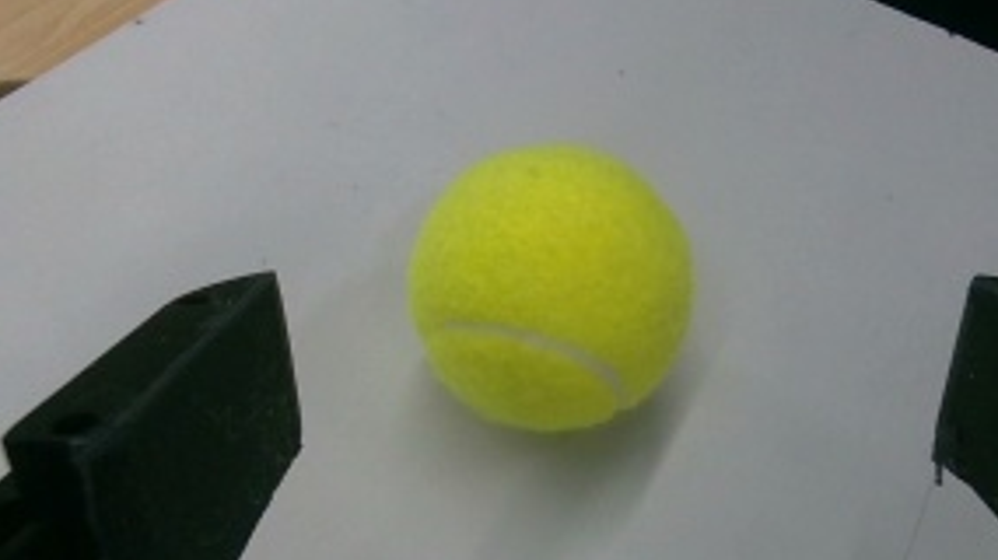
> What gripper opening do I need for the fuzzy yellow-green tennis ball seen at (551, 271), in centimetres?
6.2 cm
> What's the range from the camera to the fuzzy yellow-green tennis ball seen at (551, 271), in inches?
5.9 in
